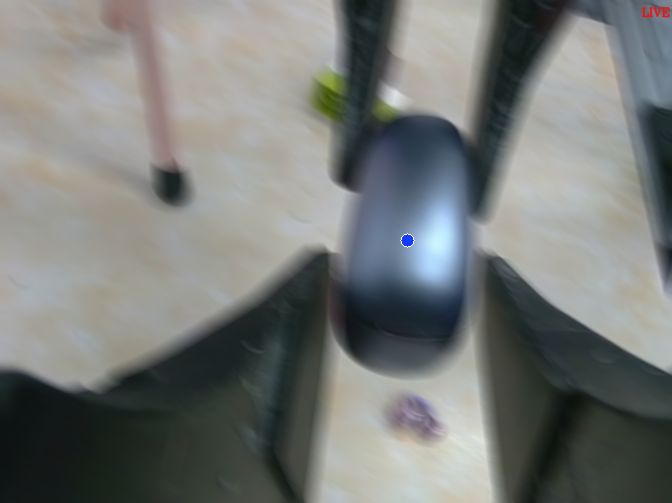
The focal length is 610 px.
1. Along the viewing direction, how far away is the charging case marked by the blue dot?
118 mm.
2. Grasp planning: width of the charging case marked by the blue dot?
Just about 26 mm.
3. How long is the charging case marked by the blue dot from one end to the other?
About 59 mm.
